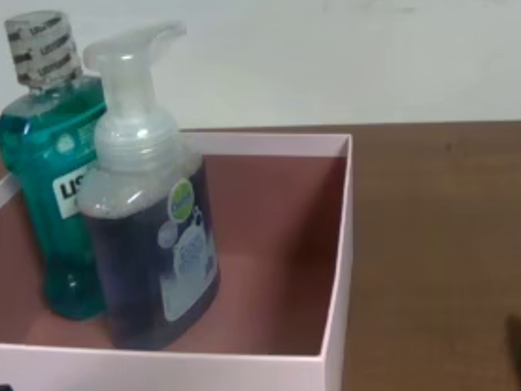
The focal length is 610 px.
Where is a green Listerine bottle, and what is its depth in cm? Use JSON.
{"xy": [48, 119], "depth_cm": 31.6}
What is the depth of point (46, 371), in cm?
22.6
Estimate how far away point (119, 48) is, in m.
0.29
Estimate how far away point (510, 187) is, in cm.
50.5
